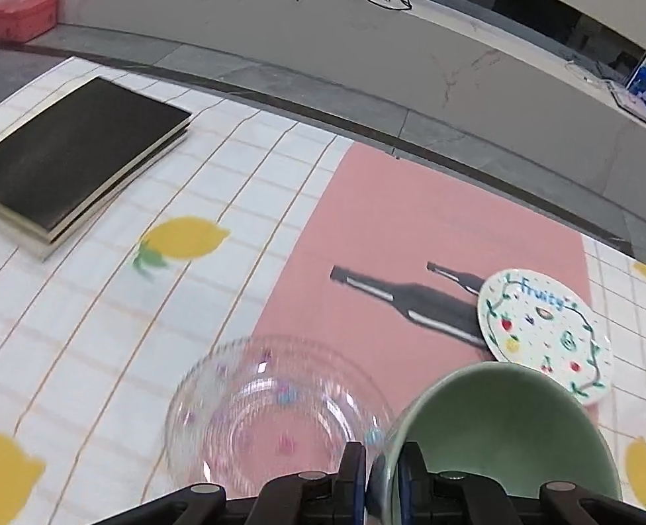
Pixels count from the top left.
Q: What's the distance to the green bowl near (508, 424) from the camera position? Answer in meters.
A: approx. 0.166 m
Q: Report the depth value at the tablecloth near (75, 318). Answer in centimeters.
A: approx. 32.5 cm
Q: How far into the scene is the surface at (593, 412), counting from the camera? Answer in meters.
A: approx. 0.360 m
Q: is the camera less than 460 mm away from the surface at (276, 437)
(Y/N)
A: Y
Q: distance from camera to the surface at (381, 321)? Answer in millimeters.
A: approx. 379 mm
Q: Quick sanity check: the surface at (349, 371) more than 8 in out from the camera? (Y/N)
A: Y
